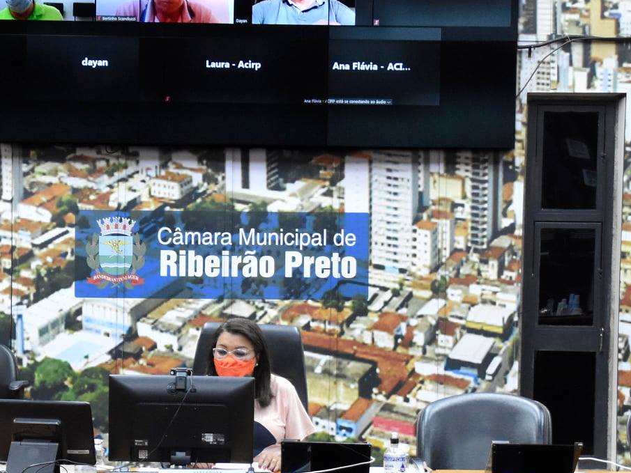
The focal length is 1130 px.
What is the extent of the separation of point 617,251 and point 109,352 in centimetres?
321

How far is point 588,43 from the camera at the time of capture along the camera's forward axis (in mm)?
7088

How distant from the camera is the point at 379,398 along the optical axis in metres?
7.02

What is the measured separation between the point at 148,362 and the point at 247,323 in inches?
99.7

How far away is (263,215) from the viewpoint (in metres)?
6.98

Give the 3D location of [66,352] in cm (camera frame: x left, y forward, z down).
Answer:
(153, 687, 72)

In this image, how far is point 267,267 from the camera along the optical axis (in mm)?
6973

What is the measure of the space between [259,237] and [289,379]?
1.87 meters

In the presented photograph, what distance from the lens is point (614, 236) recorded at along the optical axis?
721 cm

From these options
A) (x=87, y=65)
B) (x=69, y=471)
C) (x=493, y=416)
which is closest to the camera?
(x=69, y=471)

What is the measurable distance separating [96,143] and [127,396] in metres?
3.58

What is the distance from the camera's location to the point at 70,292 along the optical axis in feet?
22.5

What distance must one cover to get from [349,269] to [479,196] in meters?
0.92

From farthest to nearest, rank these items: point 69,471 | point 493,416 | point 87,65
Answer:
point 87,65
point 493,416
point 69,471

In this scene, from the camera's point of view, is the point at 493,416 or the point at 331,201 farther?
the point at 331,201

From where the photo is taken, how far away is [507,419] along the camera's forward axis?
169 inches

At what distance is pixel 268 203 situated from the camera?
22.9 ft

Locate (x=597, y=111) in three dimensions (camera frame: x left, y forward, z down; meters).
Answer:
(-1.76, 7.22, -0.78)

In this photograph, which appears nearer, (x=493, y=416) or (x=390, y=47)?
(x=493, y=416)

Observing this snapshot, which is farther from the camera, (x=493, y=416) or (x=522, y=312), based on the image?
(x=522, y=312)

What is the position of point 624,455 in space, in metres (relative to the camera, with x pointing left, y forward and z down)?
(-1.89, 7.11, 1.35)

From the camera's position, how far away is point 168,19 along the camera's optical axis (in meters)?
6.77

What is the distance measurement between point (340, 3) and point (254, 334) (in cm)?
301
